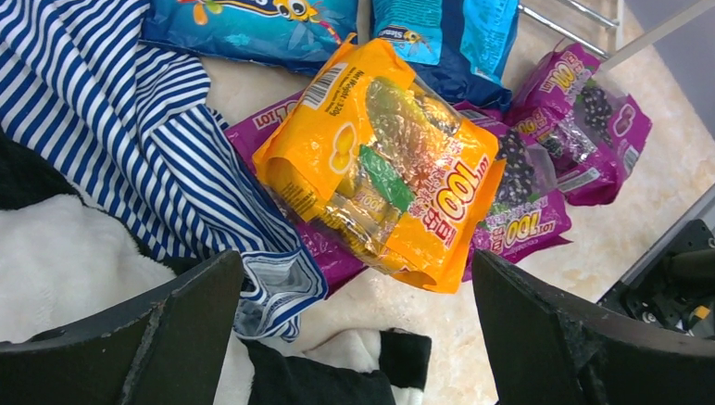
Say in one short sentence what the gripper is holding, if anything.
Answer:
The gripper is not holding anything.
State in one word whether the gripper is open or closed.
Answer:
Open
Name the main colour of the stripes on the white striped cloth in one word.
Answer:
Blue
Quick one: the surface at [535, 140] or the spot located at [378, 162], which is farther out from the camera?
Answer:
The more distant is the surface at [535, 140].
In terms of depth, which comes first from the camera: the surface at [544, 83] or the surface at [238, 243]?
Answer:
The surface at [238, 243] is nearer.
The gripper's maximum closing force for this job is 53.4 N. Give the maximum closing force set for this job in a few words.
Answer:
53.4 N
